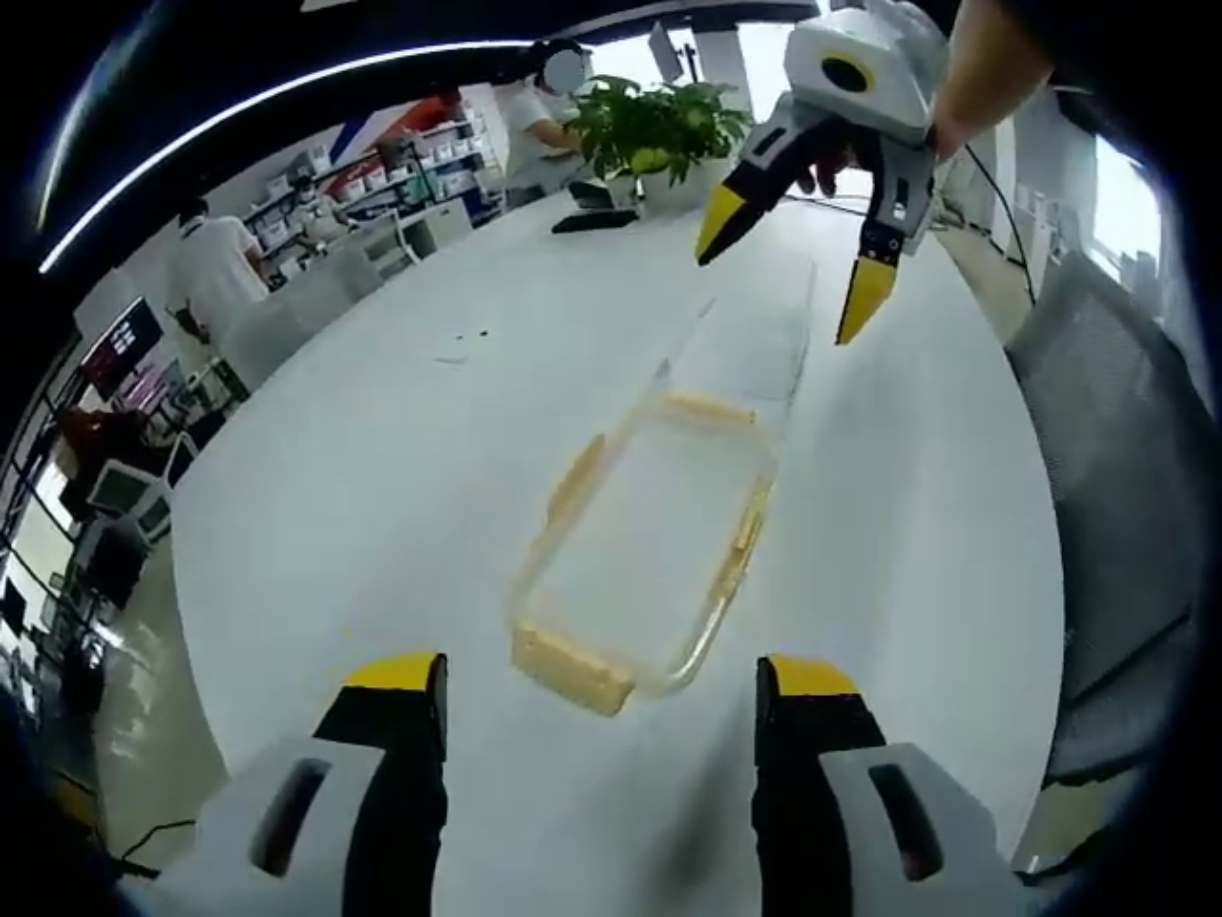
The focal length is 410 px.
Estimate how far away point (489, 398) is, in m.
0.340
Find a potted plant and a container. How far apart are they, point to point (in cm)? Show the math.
Potted plant: at (659, 134), depth ≈ 54.0 cm
Container: at (625, 583), depth ≈ 20.4 cm
Difference across the image ≈ 68.4 cm
Depth difference = 54.0 − 20.4 = 33.6 cm
Straight-line distance = √(difference across the image² + depth difference²) = √(68.4² + 33.6²) = 76.2 cm
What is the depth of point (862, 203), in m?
0.662
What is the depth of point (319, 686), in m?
0.186
